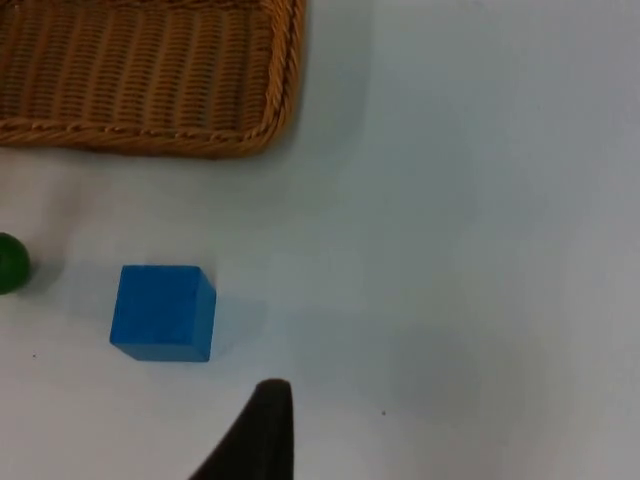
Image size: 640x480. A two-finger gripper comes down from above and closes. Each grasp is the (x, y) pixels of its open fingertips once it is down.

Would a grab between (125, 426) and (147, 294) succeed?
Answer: No

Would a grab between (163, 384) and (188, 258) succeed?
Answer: Yes

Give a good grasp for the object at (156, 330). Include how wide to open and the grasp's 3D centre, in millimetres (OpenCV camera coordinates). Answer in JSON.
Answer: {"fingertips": [[155, 385], [176, 257]], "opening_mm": 86, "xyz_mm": [-98, 40, 395]}

